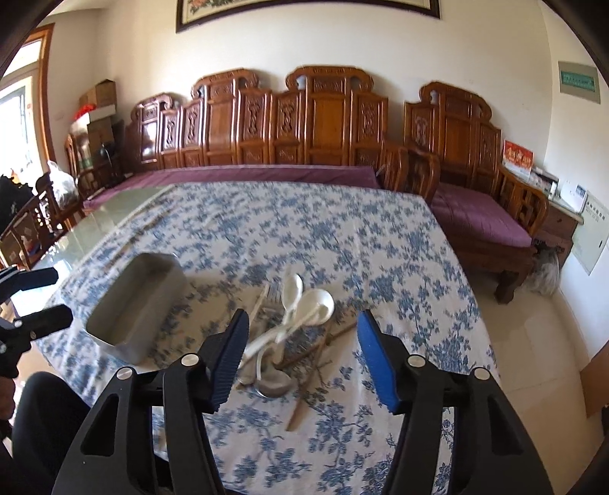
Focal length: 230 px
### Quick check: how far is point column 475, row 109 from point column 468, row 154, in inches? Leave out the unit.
12.8

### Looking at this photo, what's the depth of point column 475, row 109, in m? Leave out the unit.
0.938

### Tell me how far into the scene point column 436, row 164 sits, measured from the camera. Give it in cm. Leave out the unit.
72.4

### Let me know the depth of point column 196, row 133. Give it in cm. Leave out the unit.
136.6

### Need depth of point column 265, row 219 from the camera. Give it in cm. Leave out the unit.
58.8

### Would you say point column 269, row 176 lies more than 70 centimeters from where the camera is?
yes

